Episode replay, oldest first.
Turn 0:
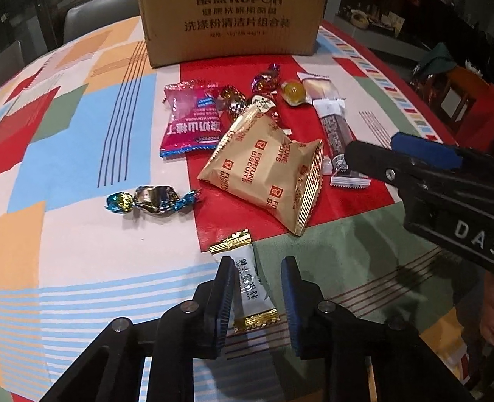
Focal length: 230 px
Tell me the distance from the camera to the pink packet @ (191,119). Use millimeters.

176

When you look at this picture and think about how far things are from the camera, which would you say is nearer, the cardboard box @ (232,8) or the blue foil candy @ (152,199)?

blue foil candy

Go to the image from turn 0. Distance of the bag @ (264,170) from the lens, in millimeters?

138

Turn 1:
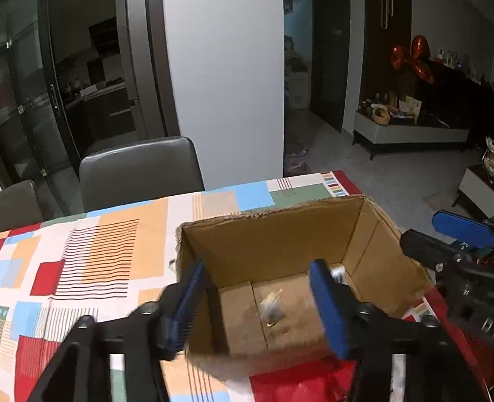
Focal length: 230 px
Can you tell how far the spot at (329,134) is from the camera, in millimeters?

2564

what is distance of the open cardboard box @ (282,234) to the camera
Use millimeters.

281

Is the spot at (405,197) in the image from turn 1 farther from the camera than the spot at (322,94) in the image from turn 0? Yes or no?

yes

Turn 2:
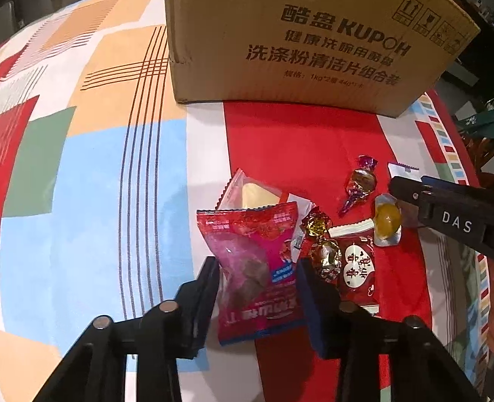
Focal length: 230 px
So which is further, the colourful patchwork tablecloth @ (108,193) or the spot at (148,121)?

spot at (148,121)

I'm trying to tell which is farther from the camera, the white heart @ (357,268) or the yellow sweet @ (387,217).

yellow sweet

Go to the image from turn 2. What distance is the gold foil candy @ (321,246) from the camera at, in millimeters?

135

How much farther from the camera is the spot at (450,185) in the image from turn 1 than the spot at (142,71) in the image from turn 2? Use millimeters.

1494

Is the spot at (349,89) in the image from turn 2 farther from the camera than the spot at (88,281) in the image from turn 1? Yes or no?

no

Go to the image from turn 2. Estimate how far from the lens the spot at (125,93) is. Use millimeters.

176

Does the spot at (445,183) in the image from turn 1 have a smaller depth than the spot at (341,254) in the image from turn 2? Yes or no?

no

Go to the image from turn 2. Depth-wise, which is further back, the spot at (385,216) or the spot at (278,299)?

spot at (385,216)

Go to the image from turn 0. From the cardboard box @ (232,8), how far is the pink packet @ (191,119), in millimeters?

171

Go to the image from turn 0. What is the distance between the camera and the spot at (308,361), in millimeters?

110

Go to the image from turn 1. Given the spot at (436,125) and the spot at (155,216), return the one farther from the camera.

spot at (436,125)

